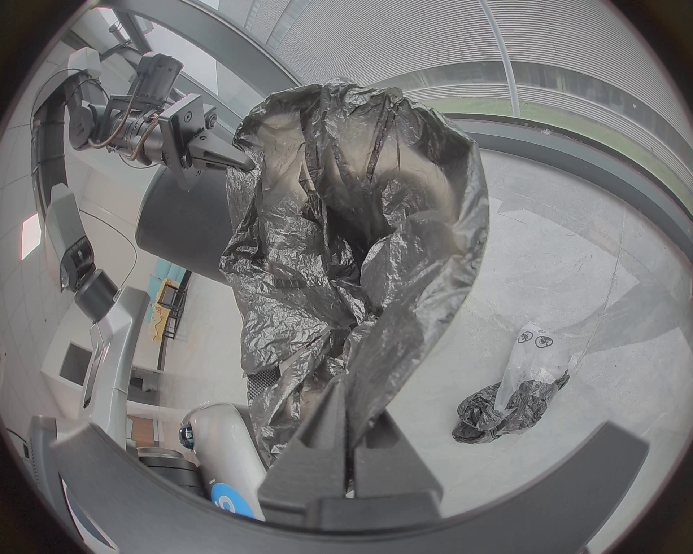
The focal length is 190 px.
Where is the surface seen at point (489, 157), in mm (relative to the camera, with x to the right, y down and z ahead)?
(343, -287, 331)

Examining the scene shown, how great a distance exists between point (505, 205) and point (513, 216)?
30mm

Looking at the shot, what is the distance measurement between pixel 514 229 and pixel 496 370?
0.24m

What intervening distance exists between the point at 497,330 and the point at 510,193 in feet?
0.90

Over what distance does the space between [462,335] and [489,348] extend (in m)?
0.05

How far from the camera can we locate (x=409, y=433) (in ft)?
0.83

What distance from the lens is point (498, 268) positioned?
0.27 m

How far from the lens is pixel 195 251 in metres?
0.32

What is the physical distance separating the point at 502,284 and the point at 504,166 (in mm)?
279

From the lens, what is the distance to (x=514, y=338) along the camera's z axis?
0.22 m

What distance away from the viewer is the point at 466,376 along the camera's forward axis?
242mm

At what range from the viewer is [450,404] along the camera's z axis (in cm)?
23.8

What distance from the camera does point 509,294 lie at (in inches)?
9.55

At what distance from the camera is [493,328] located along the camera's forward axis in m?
0.24

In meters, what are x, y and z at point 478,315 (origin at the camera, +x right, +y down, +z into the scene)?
(0.217, 0.062, 0.264)

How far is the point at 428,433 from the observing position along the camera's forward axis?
0.777 ft

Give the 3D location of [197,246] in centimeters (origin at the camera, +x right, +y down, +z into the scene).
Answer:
(-29.9, -6.3, 31.7)
